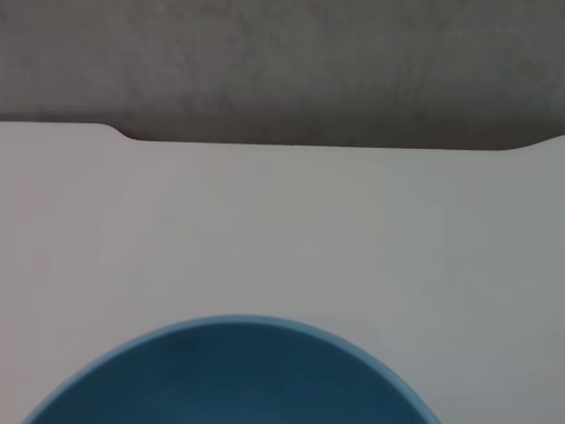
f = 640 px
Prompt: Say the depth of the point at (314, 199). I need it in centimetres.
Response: 47.3 cm

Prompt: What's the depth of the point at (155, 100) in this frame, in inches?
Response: 23.3 in

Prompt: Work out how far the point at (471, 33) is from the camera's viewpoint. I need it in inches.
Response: 18.0 in

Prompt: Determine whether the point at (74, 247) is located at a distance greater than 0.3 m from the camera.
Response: yes

